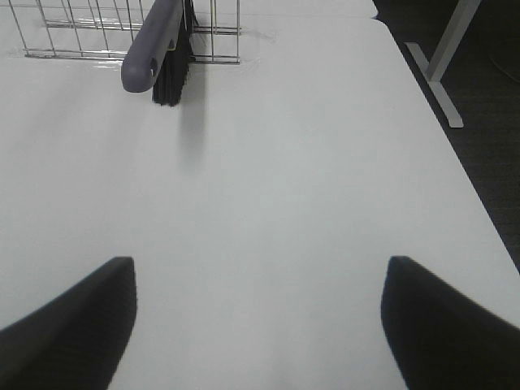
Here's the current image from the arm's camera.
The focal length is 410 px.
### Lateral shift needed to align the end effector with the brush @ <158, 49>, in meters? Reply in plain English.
The sideways correction needed to align the end effector with the brush @ <158, 49> is 0.088 meters to the left.

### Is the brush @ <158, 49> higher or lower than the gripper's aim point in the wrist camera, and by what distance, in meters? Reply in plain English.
The TCP, moving up or down in the tool frame to center on the brush @ <158, 49>, needs to go 0.051 meters up.

